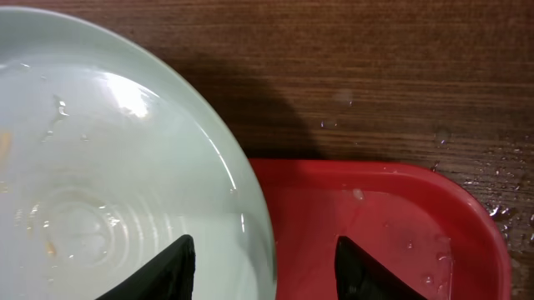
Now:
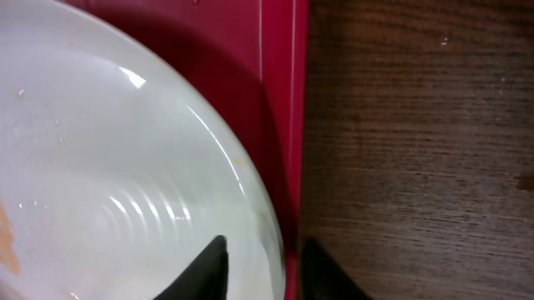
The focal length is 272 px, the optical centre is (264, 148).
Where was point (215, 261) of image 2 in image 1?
on the gripper
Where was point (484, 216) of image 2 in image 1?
out of view
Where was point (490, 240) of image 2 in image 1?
out of view
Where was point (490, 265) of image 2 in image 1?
out of view
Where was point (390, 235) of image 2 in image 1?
out of view
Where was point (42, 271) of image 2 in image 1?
out of view
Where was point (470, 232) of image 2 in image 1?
out of view
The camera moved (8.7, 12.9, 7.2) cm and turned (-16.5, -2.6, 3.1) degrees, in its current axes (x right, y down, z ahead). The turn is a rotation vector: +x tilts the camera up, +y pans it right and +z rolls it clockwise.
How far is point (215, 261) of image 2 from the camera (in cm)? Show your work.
Match in image 1: it moves with the camera, so can't triangulate
Estimated depth ~ 7.5 cm
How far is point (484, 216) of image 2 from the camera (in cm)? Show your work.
Match in image 1: out of view, so can't triangulate
Estimated depth ~ 10.6 cm
